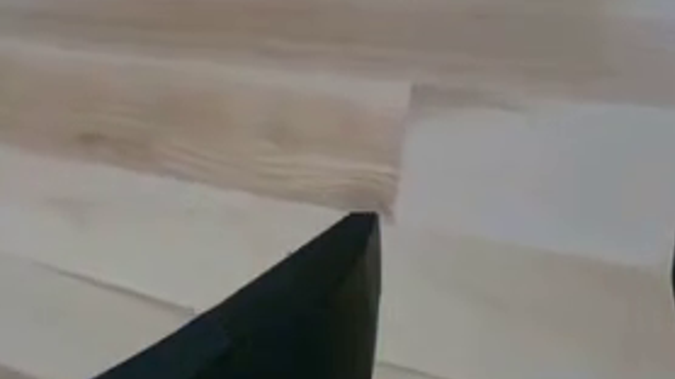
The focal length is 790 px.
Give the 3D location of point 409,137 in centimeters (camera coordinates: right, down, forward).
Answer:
(2.3, -1.7, 25.1)

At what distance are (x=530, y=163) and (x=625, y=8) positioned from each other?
53 mm

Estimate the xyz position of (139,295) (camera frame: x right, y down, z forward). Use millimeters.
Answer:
(-72, 38, 313)

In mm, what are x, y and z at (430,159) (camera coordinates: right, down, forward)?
(30, -10, 246)

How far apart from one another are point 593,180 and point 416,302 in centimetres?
6.7

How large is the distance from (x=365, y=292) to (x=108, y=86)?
25.2cm

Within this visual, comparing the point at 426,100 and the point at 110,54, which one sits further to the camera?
the point at 110,54

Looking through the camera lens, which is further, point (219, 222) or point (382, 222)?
point (219, 222)

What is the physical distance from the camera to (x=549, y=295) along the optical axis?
0.224 meters

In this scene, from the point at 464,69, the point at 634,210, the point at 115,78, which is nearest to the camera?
the point at 634,210

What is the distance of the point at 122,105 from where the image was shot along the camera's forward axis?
0.322m

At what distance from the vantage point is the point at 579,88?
22.0cm

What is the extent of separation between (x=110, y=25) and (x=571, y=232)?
0.205 metres

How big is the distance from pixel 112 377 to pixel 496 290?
0.178 m

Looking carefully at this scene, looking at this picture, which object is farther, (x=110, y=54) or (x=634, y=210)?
(x=110, y=54)

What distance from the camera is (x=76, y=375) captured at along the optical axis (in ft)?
1.083

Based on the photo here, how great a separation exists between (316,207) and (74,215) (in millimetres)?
116

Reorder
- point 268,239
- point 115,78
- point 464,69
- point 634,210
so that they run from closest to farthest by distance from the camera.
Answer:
point 634,210 → point 464,69 → point 268,239 → point 115,78

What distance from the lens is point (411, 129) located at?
0.250m

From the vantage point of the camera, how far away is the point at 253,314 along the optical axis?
7.8 cm

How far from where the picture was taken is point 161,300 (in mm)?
307

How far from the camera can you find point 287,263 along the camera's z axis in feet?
0.299

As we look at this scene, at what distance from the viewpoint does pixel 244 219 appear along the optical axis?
0.939 ft
